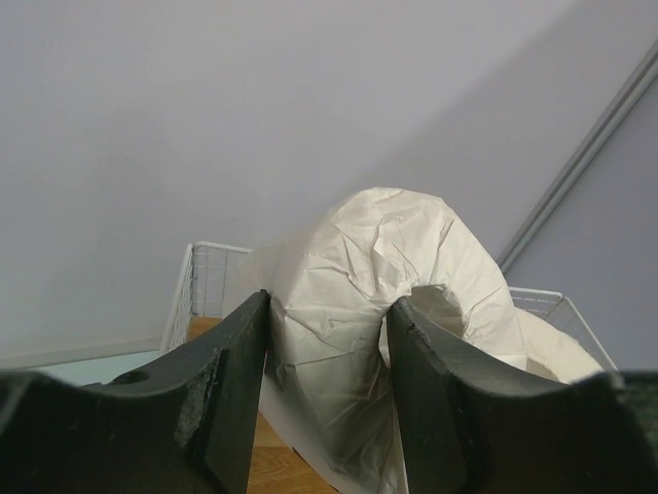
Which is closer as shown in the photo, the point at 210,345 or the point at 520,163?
the point at 210,345

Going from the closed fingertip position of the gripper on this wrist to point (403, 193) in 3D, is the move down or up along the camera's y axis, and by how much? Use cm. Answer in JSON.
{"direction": "up", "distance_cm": 4.0}

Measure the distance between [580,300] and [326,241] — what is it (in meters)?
0.841

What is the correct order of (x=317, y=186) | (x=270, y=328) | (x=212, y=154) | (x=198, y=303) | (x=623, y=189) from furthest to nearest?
(x=623, y=189), (x=317, y=186), (x=212, y=154), (x=198, y=303), (x=270, y=328)

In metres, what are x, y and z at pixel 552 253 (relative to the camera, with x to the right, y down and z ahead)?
(0.471, 0.007, 0.855)

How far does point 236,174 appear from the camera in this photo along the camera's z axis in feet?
1.799

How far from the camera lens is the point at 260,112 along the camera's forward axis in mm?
499

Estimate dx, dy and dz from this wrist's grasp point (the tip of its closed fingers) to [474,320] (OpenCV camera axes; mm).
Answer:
(57, 10, 8)

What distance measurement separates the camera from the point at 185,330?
288 millimetres

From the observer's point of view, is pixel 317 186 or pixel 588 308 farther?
pixel 588 308

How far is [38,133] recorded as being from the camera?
0.428 m

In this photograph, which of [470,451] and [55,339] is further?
[55,339]

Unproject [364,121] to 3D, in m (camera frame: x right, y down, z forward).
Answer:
(0.045, -0.180, 0.563)

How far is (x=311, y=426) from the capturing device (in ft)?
0.427

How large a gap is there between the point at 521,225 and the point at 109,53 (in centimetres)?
82.6

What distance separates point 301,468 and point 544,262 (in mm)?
797

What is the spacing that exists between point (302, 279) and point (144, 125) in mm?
418

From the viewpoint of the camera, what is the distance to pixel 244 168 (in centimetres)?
54.6

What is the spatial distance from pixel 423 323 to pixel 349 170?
0.524m

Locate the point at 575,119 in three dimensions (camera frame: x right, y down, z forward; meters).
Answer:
(0.435, -0.234, 0.714)

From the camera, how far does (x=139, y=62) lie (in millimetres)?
416

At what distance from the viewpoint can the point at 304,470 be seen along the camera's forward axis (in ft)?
0.816

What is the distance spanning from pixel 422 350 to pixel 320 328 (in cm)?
4.2

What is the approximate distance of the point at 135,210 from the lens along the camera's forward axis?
0.531 metres

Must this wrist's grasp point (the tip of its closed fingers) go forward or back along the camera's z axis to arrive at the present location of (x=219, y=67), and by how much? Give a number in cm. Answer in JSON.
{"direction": "forward", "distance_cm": 29.8}

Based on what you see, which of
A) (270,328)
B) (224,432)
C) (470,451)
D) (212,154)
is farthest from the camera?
(212,154)

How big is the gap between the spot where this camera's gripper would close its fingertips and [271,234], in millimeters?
510
